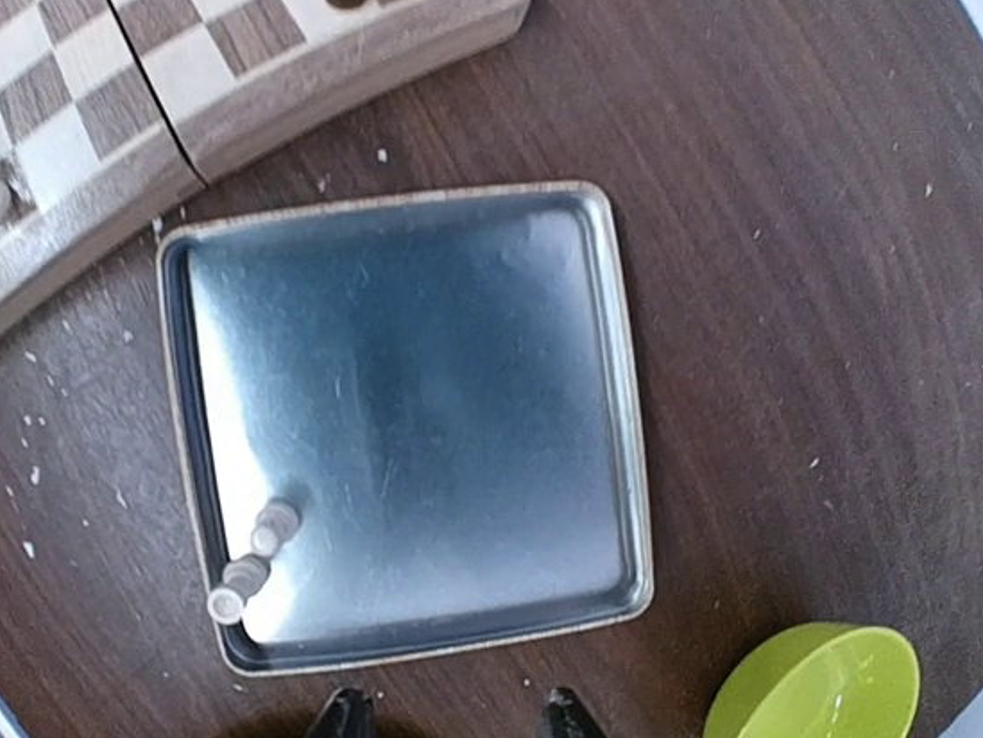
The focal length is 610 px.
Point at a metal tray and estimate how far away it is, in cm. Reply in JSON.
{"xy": [407, 368], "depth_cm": 22.1}
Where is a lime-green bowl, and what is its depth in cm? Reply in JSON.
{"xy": [808, 724], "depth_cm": 23.2}
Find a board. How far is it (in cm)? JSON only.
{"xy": [124, 85], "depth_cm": 18.3}
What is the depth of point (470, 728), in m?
0.229
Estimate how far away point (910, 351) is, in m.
0.248
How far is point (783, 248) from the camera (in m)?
0.238
